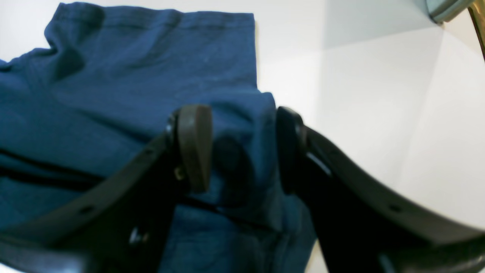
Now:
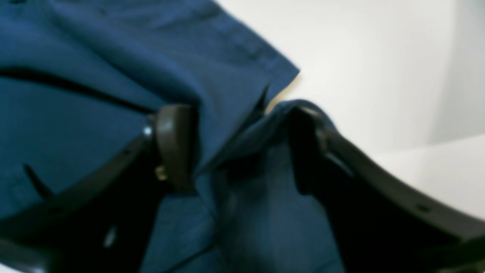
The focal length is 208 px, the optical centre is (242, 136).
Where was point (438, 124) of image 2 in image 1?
[330, 35]
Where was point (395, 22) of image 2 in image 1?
out of view
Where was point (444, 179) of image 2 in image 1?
[345, 70]
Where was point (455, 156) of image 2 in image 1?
[348, 55]
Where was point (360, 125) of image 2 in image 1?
[275, 36]
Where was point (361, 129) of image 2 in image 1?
[276, 39]
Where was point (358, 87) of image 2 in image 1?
[269, 13]
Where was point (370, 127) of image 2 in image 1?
[282, 38]
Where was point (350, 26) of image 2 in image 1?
out of view
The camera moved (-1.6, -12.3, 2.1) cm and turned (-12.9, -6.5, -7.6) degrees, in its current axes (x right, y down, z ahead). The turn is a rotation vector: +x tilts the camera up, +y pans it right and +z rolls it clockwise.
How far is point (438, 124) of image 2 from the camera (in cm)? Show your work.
In image 1: (330, 35)
Lens distortion: small
Without the rotation = (330, 35) rotated by (12.9, 6.5, 7.6) degrees = (395, -23)
Parallax in y = -23 - 124 = -147 px
Pixels from centre = -23 - 136 = -159 px
Depth = (focal length * move down - pixels from centre * move ahead) / parallax = (208 * (-12.3) - (-159) * 2.1) / (-147) = (-2558.4 - (-333.9)) / (-147) = -2224.5 / (-147) = 15.1 cm
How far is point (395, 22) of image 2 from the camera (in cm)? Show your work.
In image 1: out of view, so can't triangulate
Estimated depth ~ 15.0 cm
